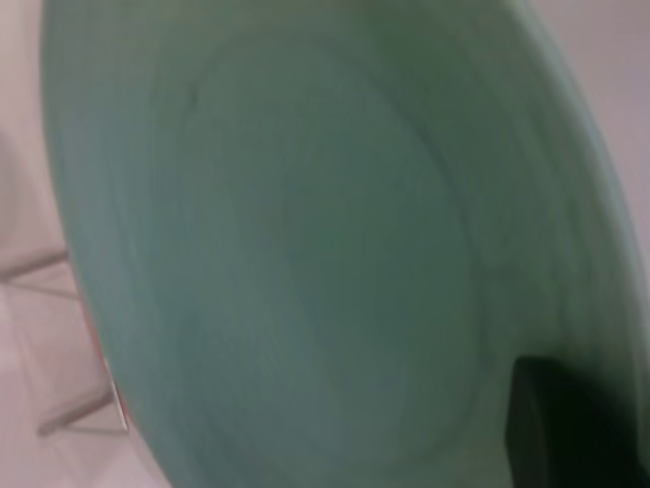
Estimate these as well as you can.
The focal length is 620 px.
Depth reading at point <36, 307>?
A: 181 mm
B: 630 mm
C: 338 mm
C

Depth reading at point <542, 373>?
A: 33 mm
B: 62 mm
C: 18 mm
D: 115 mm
D

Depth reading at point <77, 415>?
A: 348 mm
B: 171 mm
A

